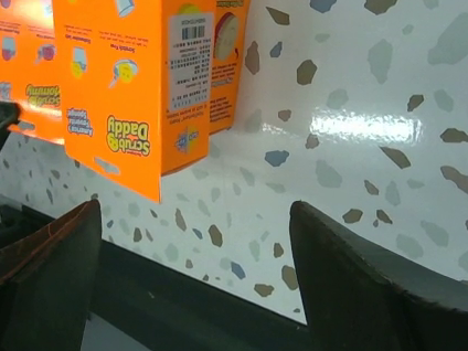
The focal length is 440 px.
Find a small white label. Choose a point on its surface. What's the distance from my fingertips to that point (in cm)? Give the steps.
Where the fingertips would meet: at (194, 211), depth ≈ 14.9 cm
Small white label: at (191, 33), depth ≈ 22.7 cm
Forward = object depth - fingertip depth = 22.7 - 14.9 = 7.8 cm
Right of the fingertips ≈ -0.2 cm
Down from the fingertips ≈ -8.4 cm
Straight-line distance = √(forward² + right² + down²) = √(7.8² + (-0.2)² + (-8.4)²) = 11.5 cm
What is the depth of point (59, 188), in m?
0.526
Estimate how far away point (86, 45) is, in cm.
25.5
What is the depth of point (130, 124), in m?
0.247
